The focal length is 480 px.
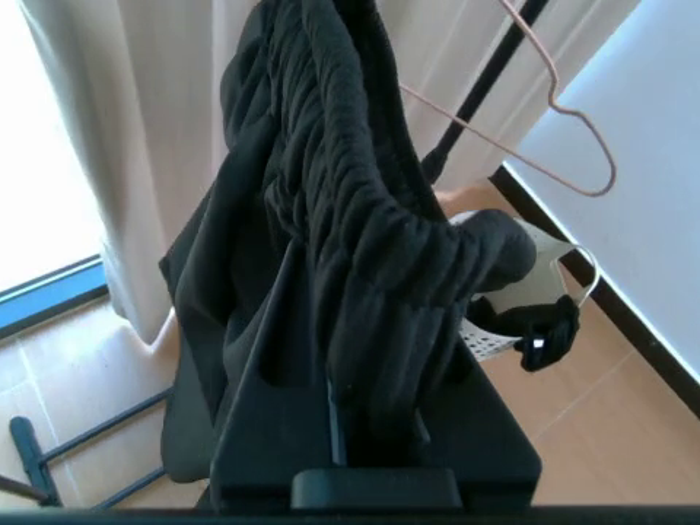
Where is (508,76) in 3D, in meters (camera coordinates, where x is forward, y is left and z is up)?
(1.239, -0.396, 0.471)

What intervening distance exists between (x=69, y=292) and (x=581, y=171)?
1596 millimetres

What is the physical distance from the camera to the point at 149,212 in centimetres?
83.5

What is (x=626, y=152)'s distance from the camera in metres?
1.481

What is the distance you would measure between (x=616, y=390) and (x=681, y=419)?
228 mm

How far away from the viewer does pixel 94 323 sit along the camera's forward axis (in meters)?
1.232

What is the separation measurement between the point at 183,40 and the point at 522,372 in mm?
1363

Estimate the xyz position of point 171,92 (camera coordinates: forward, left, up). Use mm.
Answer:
(660, 257, 243)

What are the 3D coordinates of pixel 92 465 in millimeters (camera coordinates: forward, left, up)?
(1082, 619, -490)

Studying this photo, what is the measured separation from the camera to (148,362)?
4.020 feet

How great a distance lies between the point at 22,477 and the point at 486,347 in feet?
3.790

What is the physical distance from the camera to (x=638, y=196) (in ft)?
4.940

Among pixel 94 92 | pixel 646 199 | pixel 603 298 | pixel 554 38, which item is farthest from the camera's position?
pixel 603 298

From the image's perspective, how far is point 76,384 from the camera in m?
1.150

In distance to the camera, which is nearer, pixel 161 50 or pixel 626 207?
pixel 161 50

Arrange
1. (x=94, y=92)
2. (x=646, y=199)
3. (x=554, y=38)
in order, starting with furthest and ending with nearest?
1. (x=646, y=199)
2. (x=554, y=38)
3. (x=94, y=92)

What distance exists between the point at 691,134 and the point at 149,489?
1664mm

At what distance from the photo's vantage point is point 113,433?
44.41 inches

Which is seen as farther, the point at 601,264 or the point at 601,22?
the point at 601,264

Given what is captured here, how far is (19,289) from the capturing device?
1.164m

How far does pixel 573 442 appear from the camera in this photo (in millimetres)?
1465

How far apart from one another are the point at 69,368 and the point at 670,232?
1735 mm

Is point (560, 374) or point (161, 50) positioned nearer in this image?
point (161, 50)
